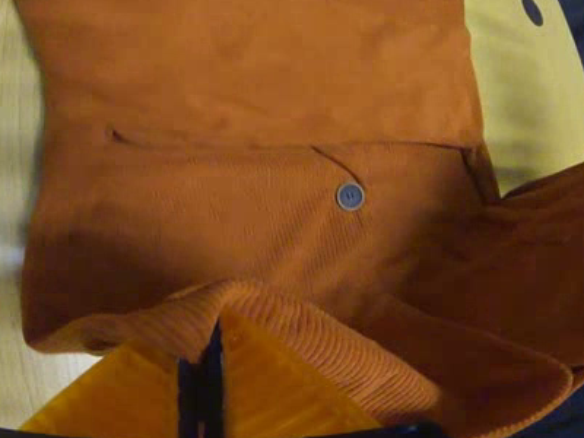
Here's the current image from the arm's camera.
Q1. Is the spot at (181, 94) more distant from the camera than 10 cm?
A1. yes

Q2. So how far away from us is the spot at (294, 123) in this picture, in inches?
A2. Roughly 12 in from the viewpoint.

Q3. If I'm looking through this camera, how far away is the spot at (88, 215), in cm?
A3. 24 cm.

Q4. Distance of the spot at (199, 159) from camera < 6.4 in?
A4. no

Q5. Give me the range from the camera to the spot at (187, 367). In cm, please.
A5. Maybe 12 cm.

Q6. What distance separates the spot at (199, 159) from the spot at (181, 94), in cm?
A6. That's roughly 5 cm.

